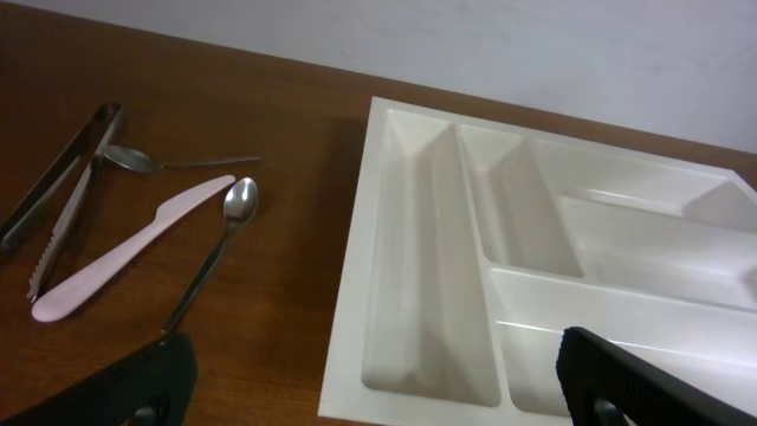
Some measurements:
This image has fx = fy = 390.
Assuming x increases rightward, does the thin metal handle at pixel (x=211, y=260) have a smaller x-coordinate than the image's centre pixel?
Yes
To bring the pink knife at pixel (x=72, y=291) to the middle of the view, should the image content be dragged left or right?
Right
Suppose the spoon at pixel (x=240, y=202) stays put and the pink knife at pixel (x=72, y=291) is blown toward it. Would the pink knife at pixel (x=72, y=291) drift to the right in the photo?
Yes
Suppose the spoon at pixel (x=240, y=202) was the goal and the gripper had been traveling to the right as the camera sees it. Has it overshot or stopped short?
Overshot
